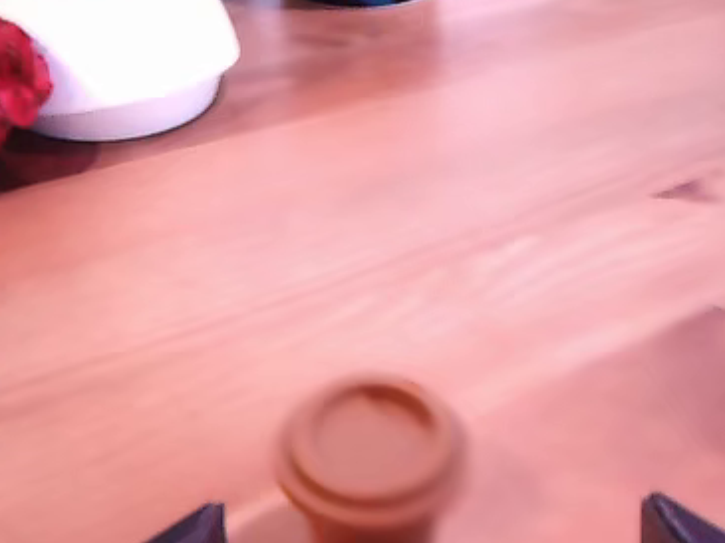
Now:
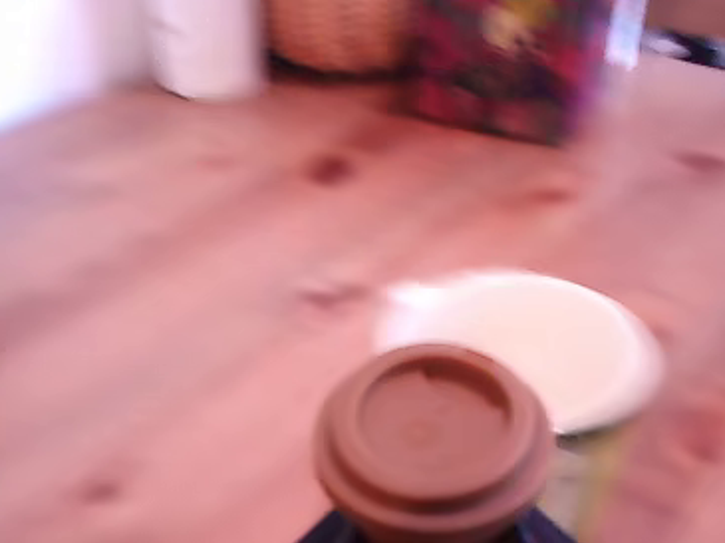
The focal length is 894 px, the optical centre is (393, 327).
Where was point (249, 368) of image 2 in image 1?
out of view
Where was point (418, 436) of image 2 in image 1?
moved
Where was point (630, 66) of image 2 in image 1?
out of view
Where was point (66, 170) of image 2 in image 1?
out of view
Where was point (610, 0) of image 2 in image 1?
out of view
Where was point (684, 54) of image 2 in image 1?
out of view
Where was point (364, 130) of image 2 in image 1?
out of view
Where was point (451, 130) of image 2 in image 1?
out of view
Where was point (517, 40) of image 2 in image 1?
out of view
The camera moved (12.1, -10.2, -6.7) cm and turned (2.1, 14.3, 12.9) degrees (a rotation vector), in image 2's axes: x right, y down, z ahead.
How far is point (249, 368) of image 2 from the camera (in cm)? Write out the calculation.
In image 1: out of view, so can't triangulate
Estimated depth ≈ 39.7 cm
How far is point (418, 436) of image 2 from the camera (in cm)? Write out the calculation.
In image 1: it moved, so can't triangulate
Estimated depth ≈ 11.3 cm
